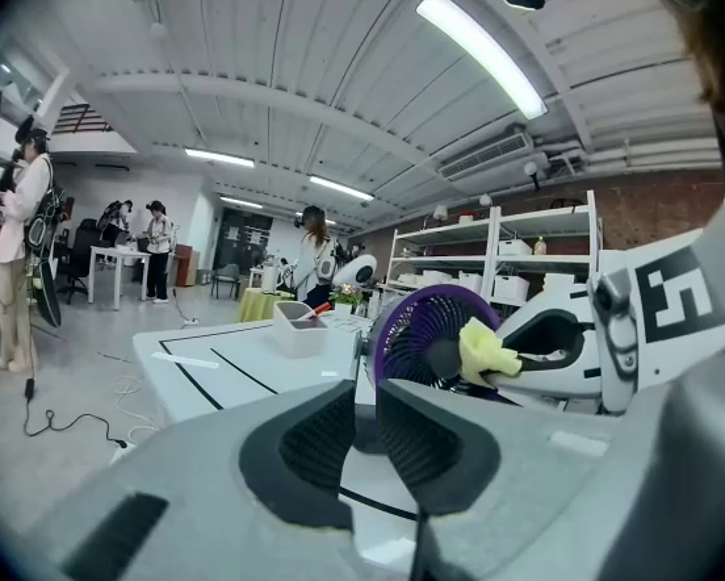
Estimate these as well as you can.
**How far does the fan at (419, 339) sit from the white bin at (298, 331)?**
26 cm

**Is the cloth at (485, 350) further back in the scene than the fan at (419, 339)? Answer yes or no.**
no

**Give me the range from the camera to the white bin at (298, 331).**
37 cm

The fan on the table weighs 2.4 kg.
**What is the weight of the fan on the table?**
2.4 kg

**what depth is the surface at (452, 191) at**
316 cm

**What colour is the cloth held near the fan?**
The cloth is pale yellow.

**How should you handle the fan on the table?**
Hold it steady by its outer frame and avoid pressing on the grille or blades.

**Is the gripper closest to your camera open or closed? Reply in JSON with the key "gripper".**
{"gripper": "open"}

